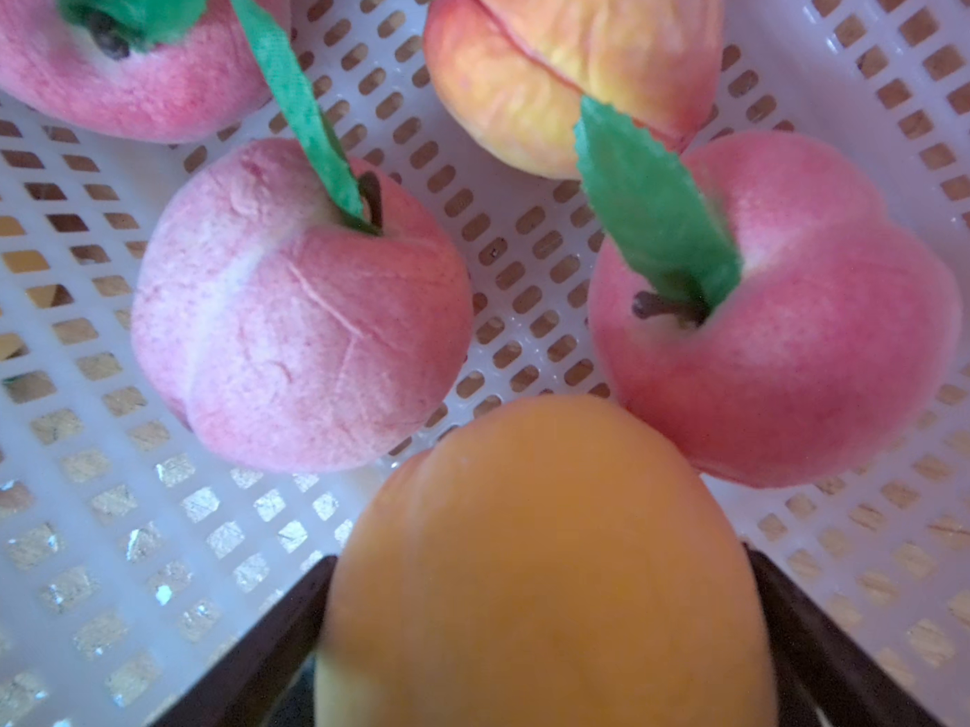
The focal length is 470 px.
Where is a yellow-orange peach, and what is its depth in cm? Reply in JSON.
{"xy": [577, 7], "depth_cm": 9.0}
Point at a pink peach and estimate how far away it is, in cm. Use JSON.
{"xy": [300, 325], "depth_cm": 9.0}
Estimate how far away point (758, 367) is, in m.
0.081
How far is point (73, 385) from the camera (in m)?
0.110
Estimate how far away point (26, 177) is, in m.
0.128
